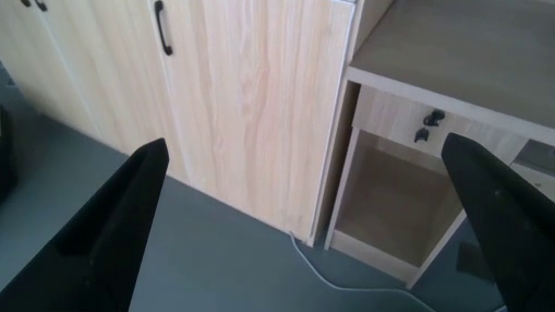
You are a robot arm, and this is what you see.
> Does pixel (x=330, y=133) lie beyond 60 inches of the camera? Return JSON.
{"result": false}
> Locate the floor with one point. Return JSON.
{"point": [227, 288]}
